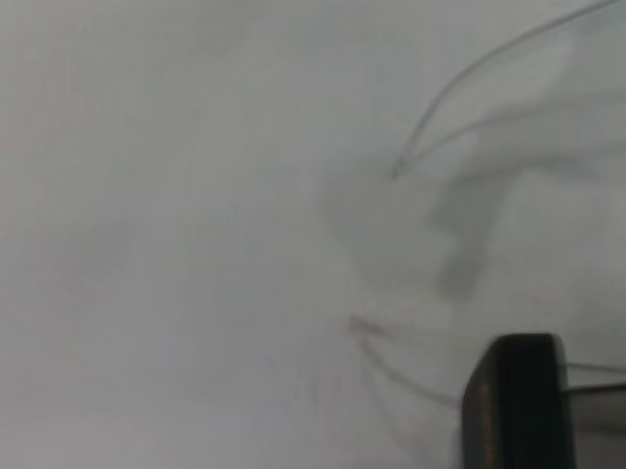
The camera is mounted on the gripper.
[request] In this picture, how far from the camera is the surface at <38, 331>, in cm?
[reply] Close to 36.7 centimeters.
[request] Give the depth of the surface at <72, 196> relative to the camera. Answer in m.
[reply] It's 0.394 meters away.
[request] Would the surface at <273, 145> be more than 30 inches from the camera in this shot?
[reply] No.
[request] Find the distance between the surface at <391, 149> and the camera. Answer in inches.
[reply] It's roughly 13.3 inches from the lens.
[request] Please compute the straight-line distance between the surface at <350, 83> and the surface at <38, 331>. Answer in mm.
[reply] About 175 millimeters apart.
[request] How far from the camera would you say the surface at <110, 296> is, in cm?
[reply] About 36.1 centimeters from the camera.
